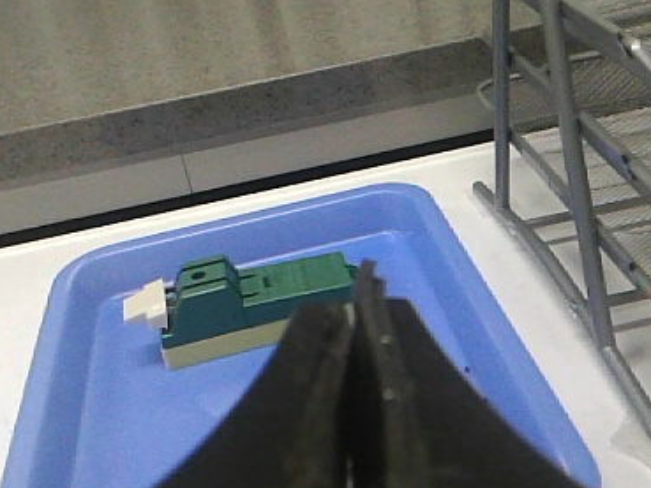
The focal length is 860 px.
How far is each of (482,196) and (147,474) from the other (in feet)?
1.04

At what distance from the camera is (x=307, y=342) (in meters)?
0.10

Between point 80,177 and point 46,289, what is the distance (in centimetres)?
10.5

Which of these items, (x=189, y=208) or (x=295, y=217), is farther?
(x=189, y=208)

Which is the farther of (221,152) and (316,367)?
(221,152)

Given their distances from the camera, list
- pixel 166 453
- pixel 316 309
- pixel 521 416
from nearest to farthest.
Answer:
pixel 316 309, pixel 521 416, pixel 166 453

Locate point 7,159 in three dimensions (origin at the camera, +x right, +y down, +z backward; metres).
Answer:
(-0.249, -0.067, -0.685)

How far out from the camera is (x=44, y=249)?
0.70 metres

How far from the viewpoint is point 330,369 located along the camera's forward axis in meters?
0.10

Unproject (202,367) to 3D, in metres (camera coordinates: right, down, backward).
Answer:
(-0.073, 0.073, -0.530)

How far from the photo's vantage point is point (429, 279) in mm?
561

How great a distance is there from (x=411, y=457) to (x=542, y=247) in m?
0.48

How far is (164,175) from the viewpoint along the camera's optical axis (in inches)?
28.04

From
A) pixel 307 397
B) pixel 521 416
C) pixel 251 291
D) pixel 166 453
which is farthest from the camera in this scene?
pixel 251 291

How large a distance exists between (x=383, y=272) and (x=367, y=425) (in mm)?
479

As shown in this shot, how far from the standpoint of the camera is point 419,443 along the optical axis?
80 millimetres

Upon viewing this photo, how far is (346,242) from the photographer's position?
2.051 feet

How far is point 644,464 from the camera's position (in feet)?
1.35

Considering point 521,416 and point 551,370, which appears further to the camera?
point 551,370

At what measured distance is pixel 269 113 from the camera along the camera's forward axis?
697mm

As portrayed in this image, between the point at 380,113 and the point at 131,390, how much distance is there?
31.2 cm

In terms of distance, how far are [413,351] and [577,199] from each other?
1.168 feet

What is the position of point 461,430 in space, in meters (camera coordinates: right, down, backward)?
(0.013, 0.017, -0.083)
